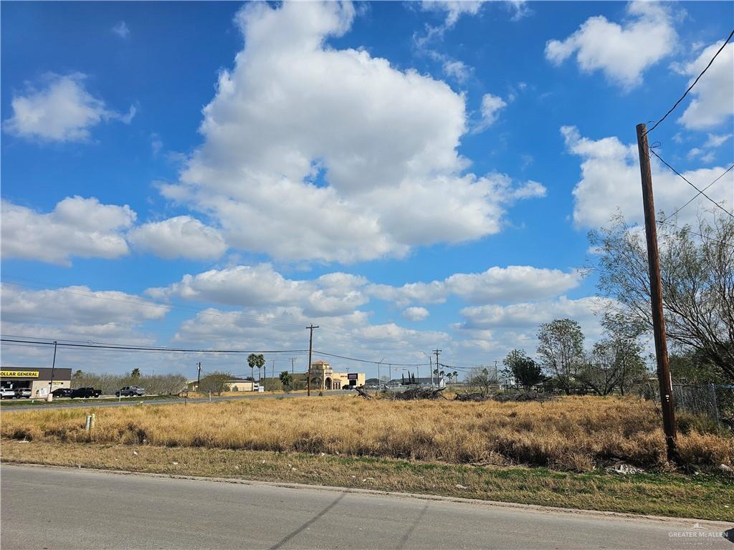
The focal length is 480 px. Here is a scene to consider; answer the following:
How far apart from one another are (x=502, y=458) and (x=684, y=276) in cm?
885

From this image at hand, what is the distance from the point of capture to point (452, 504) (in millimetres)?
8117

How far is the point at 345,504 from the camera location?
8.03 meters

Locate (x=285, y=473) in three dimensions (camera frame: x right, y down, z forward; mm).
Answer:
(-1823, 4458, 10742)

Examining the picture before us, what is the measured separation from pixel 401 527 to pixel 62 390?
250ft

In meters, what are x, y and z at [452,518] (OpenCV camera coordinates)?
(1.29, 3.66, 7.21)

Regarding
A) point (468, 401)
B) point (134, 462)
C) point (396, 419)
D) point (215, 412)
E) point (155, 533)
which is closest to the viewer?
point (155, 533)

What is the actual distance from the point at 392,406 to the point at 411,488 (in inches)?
953

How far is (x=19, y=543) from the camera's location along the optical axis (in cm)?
586

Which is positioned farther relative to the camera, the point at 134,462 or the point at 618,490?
the point at 134,462

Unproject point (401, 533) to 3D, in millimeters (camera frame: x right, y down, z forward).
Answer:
(466, 3460, 6418)

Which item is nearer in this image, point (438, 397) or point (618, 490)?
point (618, 490)

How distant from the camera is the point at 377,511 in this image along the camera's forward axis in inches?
297

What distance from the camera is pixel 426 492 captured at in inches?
356

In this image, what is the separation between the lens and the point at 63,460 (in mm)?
12680

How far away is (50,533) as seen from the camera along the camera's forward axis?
6.26 meters

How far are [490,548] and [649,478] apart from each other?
6.04 metres

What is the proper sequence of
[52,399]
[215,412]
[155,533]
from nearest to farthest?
1. [155,533]
2. [215,412]
3. [52,399]

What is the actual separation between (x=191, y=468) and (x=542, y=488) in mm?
7880

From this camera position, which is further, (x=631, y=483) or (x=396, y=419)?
(x=396, y=419)

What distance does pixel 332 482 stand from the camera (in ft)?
32.5

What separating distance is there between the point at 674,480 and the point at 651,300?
13.1 ft

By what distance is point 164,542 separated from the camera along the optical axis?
5.90 meters
